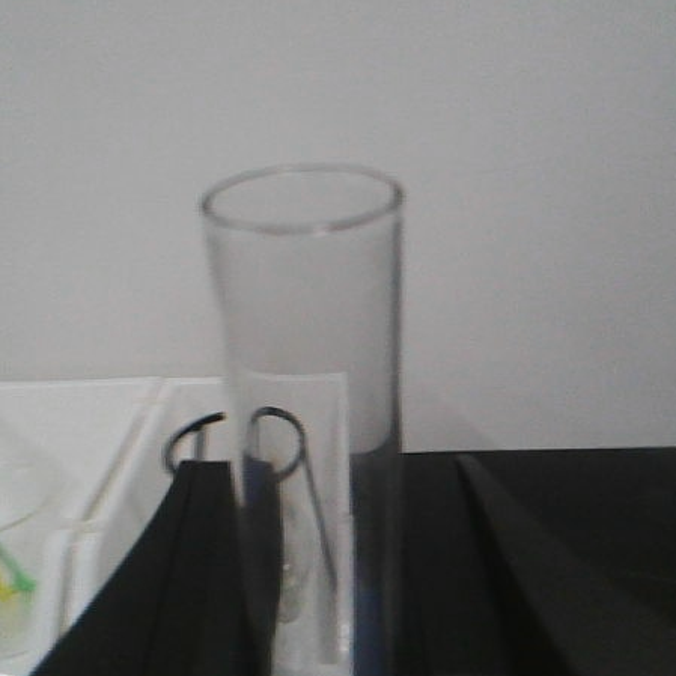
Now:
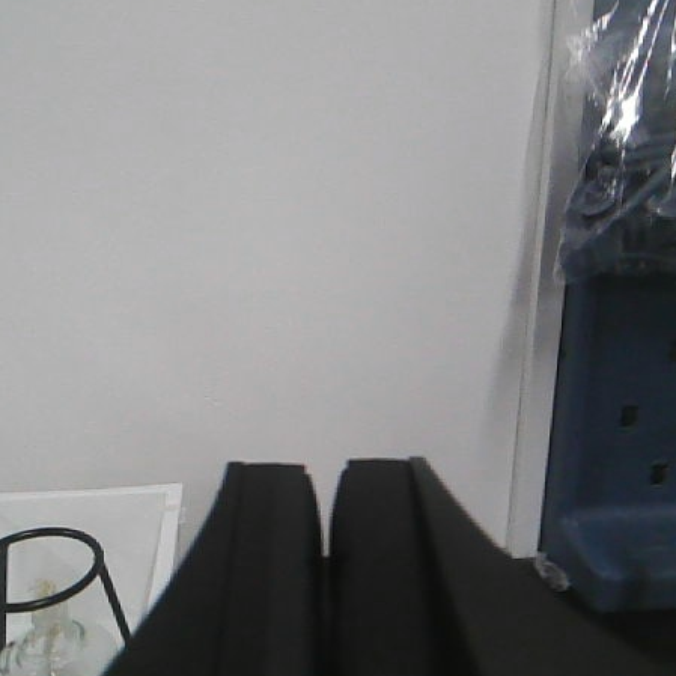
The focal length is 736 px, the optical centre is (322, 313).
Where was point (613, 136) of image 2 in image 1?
out of view
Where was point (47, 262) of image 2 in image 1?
[220, 140]
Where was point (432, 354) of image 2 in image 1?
[636, 234]
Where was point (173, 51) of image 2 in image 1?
out of view
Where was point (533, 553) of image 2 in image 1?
out of view
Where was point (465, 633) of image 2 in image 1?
on the gripper
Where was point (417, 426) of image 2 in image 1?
[613, 315]
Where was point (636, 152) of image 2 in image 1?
out of view
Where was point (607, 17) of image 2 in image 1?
out of view
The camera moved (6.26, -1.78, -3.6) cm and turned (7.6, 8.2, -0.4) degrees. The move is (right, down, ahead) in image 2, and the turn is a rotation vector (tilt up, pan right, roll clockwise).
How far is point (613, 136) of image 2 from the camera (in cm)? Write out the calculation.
Match in image 1: out of view, so can't triangulate
Estimated depth: about 52.8 cm
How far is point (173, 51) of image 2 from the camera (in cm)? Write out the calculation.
Match in image 1: out of view, so can't triangulate
Estimated depth: about 56.1 cm
